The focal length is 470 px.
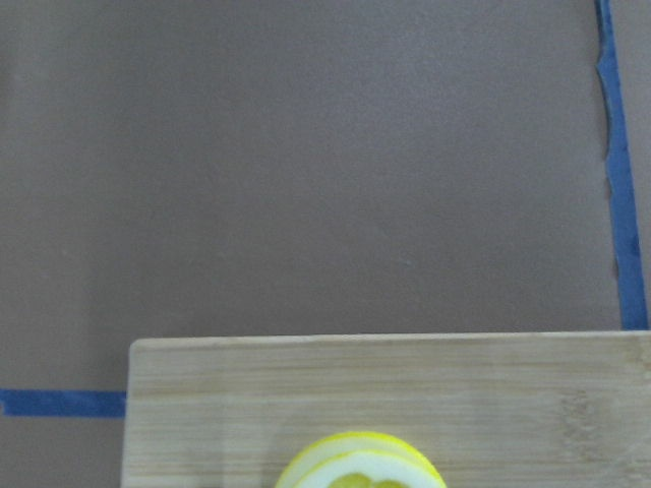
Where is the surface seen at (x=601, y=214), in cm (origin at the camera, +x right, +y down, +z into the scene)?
(11.3, -1.2, 19.3)

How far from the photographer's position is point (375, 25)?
214 mm

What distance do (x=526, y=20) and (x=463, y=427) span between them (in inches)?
6.94

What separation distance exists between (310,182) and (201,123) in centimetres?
5.6

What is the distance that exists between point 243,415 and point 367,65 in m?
0.154

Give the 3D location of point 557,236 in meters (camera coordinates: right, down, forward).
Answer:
(0.094, -0.003, 0.192)

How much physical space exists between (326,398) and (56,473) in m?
0.111

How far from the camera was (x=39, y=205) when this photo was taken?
0.666 ft

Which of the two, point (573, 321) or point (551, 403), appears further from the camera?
point (573, 321)

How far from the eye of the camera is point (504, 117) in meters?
0.203

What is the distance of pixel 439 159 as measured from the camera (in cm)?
20.0

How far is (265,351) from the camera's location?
168 mm

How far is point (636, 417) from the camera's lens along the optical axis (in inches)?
6.28

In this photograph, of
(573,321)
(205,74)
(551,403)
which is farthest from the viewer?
(205,74)

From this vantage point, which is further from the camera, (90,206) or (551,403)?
(90,206)

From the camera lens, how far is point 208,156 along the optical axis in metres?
0.204

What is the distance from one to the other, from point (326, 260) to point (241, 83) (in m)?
0.089

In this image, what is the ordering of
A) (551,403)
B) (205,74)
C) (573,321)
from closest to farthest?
(551,403), (573,321), (205,74)

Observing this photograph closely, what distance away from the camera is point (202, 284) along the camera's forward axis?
194 millimetres

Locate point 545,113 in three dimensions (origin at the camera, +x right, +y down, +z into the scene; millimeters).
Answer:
(94, -56, 202)

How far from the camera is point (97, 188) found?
20.3 centimetres

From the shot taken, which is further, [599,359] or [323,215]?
[323,215]

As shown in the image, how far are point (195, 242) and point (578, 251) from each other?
0.515ft
